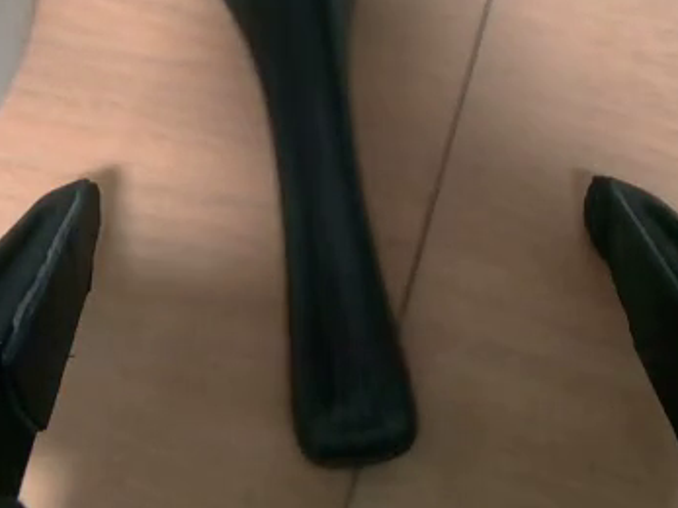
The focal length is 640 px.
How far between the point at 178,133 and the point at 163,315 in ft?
0.13

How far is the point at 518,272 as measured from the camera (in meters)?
0.13

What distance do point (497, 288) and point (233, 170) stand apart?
0.06 metres

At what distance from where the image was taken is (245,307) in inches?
5.20

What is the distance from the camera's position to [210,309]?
13.2 centimetres

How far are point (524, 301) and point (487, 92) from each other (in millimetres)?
48

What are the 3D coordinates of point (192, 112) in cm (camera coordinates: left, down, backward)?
(3.3, -3.2, -14.2)

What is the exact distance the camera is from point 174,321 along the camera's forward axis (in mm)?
131

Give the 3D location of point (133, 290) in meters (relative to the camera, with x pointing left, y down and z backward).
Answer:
(0.043, 0.008, -0.133)

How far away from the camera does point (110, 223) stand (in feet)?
0.45

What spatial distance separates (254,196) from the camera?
13.8cm

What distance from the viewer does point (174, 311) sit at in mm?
132

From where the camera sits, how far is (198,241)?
0.14 meters

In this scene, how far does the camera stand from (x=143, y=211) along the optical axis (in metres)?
0.14

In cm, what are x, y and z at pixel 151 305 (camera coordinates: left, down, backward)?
(3.9, 1.1, -13.2)
